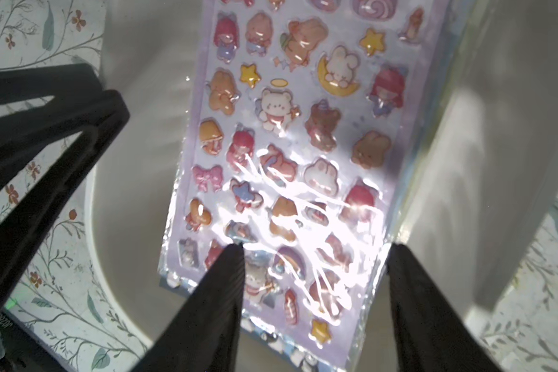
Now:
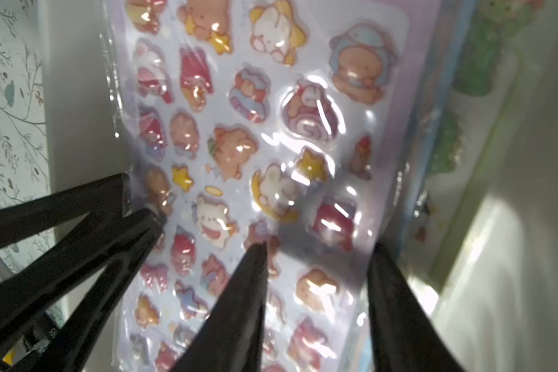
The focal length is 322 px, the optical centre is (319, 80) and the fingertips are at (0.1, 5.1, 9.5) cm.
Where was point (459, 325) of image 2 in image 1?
[436, 196]
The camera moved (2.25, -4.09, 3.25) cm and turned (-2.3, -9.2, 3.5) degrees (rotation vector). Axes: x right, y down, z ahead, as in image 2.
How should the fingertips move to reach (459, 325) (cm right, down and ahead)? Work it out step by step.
Match in image 1: (436, 196)
Lens distortion: small
With the camera's turn undone = (436, 196) rotated by (2.3, 9.2, -3.5) degrees = (504, 181)
Disparity in y = 181 - 325 = -144 px
Pixels from centre = 181 - 80 = 101 px
Depth = (focal length * move down - pixels from centre * move ahead) / disparity = (322 * (-4.09) - 101 * 3.25) / (-144) = (-1316.98 - 328.25) / (-144) = -1645.23 / (-144) = 11.4 cm
Right of the camera ≈ 5.0 cm
Down from the camera ≈ 8.1 cm
From the fingertips = (right, down, depth) - fingertips = (5.0, 8.1, 11.4) - (0.1, 5.1, 9.5) = (4.9, 3.0, 1.9) cm
Between the fingers? no
